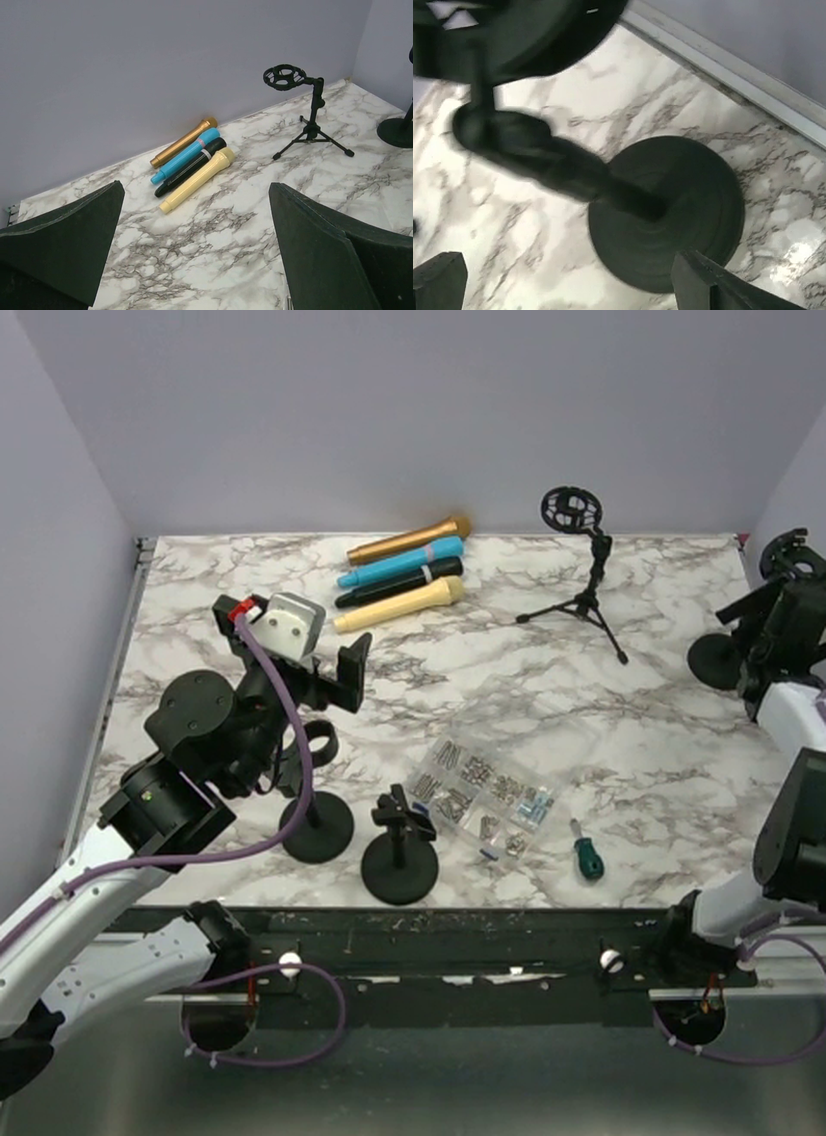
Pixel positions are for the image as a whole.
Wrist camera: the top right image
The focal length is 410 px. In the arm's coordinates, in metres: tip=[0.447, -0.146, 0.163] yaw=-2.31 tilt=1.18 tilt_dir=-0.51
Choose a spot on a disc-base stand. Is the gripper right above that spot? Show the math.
Disc-base stand: pixel (669, 212)
Going straight down, the gripper lands at: (685, 284)
Error right in the picture ≈ -0.002 m
Error up in the picture ≈ 0.047 m
Picture right, in the arm's axes = (cos(yaw), sin(yaw)) = (cos(-2.31), sin(-2.31)) = (-0.674, -0.739)
Picture up, in the arm's axes = (-sin(yaw), cos(yaw)) = (0.739, -0.674)
Move = error right × picture right + error up × picture up = -0.002 × (-0.674, -0.739) + 0.047 × (0.739, -0.674) = (0.036, -0.030) m
New position = tip + move = (0.447, -0.146) + (0.036, -0.030) = (0.483, -0.176) m
Distance to move = √(0.036² + (-0.030)²) = 0.047 m
Lined up (within 0.02 m)? 0.047 ≥ 0.02, so no
